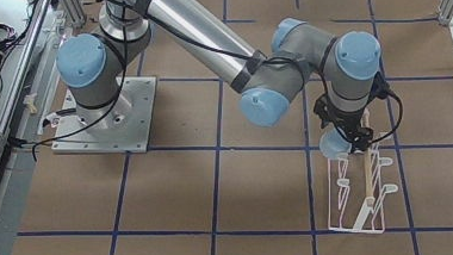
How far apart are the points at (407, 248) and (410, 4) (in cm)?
85.5
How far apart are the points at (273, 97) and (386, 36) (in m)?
0.816
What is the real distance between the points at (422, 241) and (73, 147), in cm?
92.4
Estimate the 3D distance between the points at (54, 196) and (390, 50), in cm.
104.0
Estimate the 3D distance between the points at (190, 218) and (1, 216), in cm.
131.7
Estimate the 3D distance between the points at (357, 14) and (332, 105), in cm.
70.6
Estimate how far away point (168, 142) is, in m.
1.191
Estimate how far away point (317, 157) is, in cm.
115.7
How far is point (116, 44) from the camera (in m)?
1.071
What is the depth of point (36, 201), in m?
1.105
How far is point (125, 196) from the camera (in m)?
1.113
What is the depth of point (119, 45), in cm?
107.6
